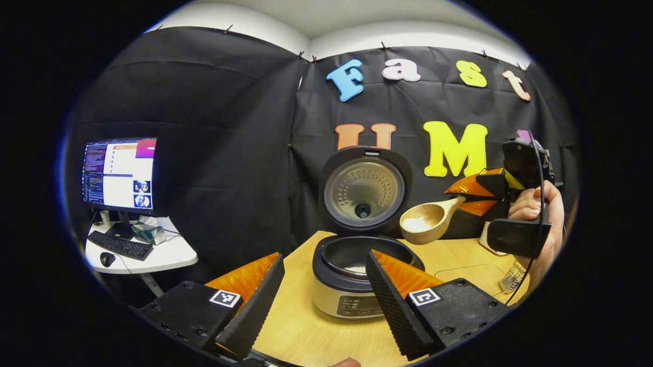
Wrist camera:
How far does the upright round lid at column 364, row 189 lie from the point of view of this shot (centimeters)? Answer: 39.4 cm
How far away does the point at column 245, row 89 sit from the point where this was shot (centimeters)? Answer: 72.4 cm
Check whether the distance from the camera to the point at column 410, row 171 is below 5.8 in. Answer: No
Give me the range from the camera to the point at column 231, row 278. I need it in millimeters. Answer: 89 mm
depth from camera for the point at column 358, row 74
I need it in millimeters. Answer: 835 mm
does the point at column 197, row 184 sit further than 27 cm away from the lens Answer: Yes
